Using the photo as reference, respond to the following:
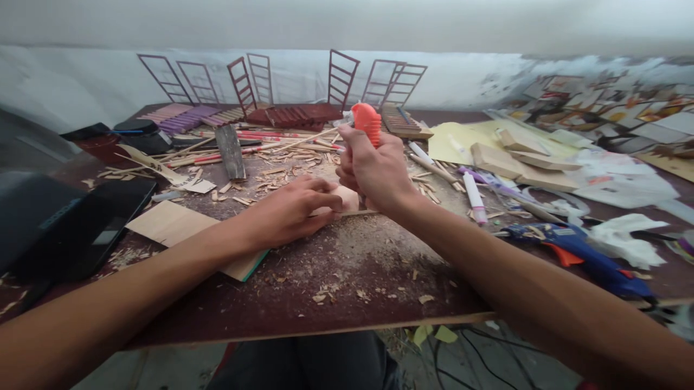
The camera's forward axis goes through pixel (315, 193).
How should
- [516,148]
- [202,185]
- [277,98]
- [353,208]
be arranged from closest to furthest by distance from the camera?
[353,208] < [202,185] < [516,148] < [277,98]

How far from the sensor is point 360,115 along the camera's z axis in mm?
177

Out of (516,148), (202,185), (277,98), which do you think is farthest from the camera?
(277,98)

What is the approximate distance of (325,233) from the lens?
231mm

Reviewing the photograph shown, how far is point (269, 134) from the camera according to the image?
36.9 centimetres

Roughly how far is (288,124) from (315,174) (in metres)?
0.17

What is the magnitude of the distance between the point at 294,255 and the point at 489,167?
0.39 m

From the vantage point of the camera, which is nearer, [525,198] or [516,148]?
[525,198]

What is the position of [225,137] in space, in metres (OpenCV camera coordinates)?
(-0.163, -0.135, 0.317)

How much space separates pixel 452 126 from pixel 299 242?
1.644 feet

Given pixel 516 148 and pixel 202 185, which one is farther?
pixel 516 148

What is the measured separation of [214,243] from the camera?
14.8cm

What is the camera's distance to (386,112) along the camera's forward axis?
42.8cm

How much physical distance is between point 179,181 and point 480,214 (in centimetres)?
45.8

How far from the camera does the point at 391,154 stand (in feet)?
0.55

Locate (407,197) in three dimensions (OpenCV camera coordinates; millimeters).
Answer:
(84, 5, 161)

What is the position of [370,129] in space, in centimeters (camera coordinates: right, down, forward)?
(5.4, -8.4, 17.3)

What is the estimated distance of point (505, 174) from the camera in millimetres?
317

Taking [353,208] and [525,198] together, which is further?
[525,198]

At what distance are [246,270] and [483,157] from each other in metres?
0.45

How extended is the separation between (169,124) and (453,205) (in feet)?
1.86

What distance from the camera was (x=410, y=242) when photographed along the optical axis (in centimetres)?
22.9

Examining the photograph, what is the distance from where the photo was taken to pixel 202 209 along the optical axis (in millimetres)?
245
